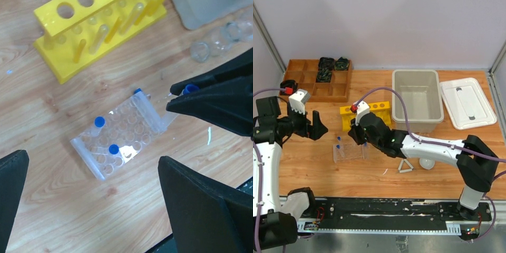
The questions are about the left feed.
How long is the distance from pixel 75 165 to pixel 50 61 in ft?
0.543

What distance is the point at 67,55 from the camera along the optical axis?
346 mm

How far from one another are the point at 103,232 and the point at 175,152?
0.596 ft

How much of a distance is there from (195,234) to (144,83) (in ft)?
1.081

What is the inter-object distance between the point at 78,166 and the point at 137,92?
15.6 centimetres

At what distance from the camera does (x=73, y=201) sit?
34.3 centimetres

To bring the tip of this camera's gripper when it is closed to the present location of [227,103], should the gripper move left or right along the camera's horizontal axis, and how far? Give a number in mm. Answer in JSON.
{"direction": "right", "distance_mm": 108}

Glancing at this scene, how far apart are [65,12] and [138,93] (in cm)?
15.7

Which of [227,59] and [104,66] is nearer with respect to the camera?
[104,66]

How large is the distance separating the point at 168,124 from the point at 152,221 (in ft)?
0.548

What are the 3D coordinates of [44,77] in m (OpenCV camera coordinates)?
(-0.129, -0.077, 0.344)

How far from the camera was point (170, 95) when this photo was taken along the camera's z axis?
42.1 centimetres

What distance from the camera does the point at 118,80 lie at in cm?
38.8

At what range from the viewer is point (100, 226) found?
13.95 inches

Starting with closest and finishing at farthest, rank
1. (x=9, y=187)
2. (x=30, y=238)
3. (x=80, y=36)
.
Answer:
(x=9, y=187)
(x=30, y=238)
(x=80, y=36)

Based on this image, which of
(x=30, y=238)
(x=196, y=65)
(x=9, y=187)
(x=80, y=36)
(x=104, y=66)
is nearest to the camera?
(x=9, y=187)

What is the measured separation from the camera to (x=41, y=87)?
0.341 meters

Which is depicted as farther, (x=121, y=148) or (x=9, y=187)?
(x=121, y=148)

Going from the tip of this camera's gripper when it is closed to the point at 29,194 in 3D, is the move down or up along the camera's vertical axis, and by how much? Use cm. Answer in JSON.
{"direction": "down", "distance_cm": 8.2}

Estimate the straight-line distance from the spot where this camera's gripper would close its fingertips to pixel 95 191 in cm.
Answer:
22.6

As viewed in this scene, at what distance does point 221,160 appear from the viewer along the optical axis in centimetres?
44.6

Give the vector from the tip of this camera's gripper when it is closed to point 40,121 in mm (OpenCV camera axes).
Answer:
(-109, -28, 189)

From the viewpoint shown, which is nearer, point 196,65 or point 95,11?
point 95,11

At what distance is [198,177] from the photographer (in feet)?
0.352

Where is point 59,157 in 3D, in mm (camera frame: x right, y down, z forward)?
(-104, 48, 341)

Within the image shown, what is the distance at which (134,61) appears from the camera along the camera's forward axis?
402 mm

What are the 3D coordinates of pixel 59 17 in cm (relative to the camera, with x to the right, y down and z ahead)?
(-8.2, -13.4, 27.0)
